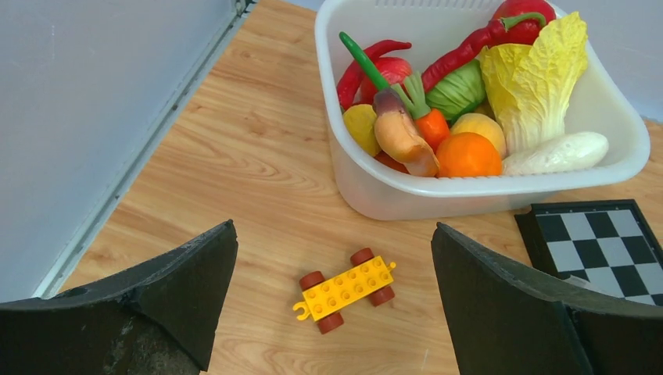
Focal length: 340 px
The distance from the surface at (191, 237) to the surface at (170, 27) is 29.4 centimeters.
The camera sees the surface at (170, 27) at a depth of 46.0 centimeters.
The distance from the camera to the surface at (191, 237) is 38.9 centimeters.
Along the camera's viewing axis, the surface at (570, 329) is 6.3 centimeters out.
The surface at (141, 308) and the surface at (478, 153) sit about 35.3 centimeters from each other.
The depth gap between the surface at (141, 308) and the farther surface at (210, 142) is 37.5 centimeters.
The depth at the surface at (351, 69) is 42.0 centimeters.
